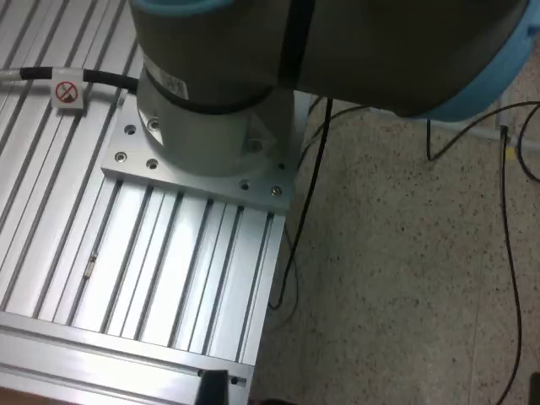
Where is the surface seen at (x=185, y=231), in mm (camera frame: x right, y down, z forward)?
(-80, 26, 490)

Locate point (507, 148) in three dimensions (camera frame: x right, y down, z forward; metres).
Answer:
(0.675, -0.157, 1.475)

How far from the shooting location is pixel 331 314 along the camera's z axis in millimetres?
1265

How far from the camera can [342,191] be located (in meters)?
1.38

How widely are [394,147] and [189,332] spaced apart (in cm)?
110.0

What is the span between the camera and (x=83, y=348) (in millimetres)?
446

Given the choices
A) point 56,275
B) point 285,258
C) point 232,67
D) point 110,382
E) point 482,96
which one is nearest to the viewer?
point 482,96

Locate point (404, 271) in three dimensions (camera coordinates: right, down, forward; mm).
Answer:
(345, 171, 1316)

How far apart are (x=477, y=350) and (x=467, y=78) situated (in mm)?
1138

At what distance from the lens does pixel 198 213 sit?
49.6cm

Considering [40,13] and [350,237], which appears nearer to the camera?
[40,13]

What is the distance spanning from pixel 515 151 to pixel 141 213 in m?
1.28

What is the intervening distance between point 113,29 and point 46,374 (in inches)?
14.17

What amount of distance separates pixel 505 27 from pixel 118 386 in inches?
15.09

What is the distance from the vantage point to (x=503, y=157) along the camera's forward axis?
145.3cm

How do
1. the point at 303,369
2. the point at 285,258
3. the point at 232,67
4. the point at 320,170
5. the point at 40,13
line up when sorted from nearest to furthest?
1. the point at 232,67
2. the point at 40,13
3. the point at 303,369
4. the point at 285,258
5. the point at 320,170

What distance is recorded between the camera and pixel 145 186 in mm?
501

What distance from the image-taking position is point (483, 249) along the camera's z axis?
1.36 m

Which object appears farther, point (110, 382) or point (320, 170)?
point (320, 170)

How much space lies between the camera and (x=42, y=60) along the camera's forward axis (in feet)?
1.78

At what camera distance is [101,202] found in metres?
0.49

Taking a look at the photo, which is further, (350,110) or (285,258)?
(350,110)

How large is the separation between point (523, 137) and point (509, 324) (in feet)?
1.79
